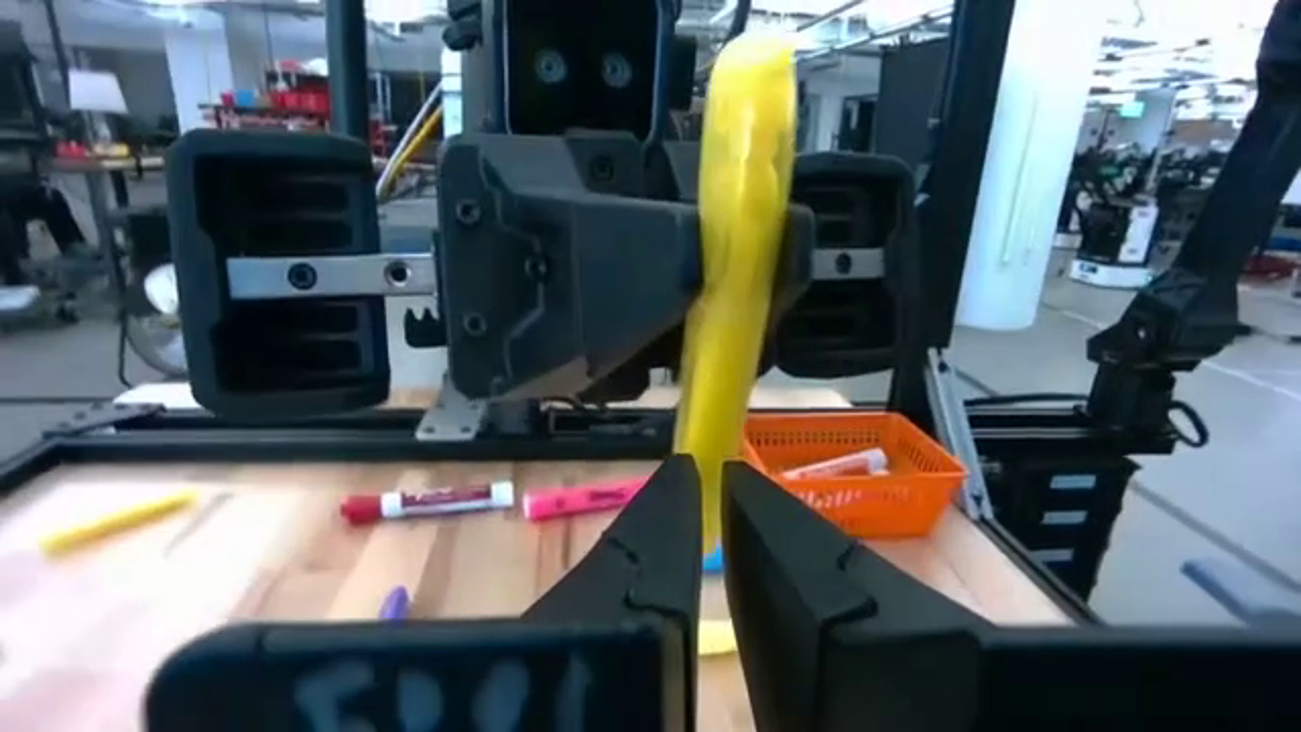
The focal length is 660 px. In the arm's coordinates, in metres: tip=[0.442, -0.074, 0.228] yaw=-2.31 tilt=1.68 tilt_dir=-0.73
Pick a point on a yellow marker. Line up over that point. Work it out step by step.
Yellow marker: at (747, 143)
Spot straight below the gripper: (717, 486)
Gap right in the picture ≈ -0.001 m
Gap up in the picture ≈ -0.015 m, after correcting for the viewing angle (in raw pixels, the point is above the landing spot)
Picture right, in the arm's axes = (cos(yaw), sin(yaw)) = (cos(-2.31), sin(-2.31)) = (-0.674, -0.739)
Picture up, in the arm's axes = (-sin(yaw), cos(yaw)) = (0.739, -0.674)
Move = gap right × picture right + gap up × picture up = -0.001 × (-0.674, -0.739) + (-0.015) × (0.739, -0.674) = (-0.010, 0.011) m
Target = tip + move = (0.442, -0.074) + (-0.010, 0.011) = (0.432, -0.063) m
Length of the move = √((-0.010)² + 0.011²) = 0.015 m
Already lined up (within 0.02 m)? 0.015 < 0.02, so yes
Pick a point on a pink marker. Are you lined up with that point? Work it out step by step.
Pink marker: at (598, 497)
Spot straight below the gripper: (717, 486)
Gap right in the picture ≈ -0.045 m
Gap up in the picture ≈ 0.345 m
Picture right, in the arm's axes = (cos(yaw), sin(yaw)) = (cos(-2.31), sin(-2.31)) = (-0.674, -0.739)
Picture up, in the arm's axes = (-sin(yaw), cos(yaw)) = (0.739, -0.674)
Move = gap right × picture right + gap up × picture up = -0.045 × (-0.674, -0.739) + 0.345 × (0.739, -0.674) = (0.285, -0.199) m
Target = tip + move = (0.442, -0.074) + (0.285, -0.199) = (0.727, -0.273) m
Length of the move = √(0.285² + (-0.199)²) = 0.348 m
Lined up (within 0.02 m)? 0.348 ≥ 0.02, so no
